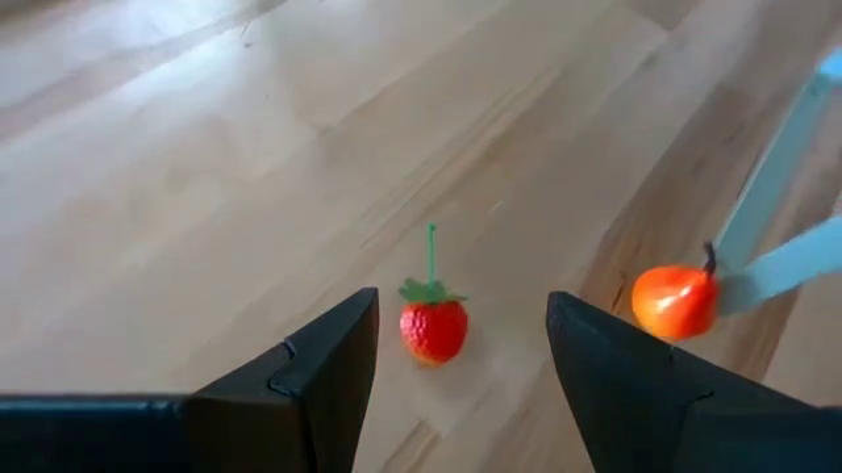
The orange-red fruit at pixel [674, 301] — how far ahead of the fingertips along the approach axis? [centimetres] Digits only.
5.3
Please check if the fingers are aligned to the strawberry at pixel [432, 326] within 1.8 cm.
No
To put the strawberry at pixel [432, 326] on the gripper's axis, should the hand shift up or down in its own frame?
down
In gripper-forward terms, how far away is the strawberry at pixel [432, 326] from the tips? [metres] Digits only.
0.041
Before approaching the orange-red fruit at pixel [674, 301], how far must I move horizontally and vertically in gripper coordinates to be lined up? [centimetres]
right 8.9 / down 2.5
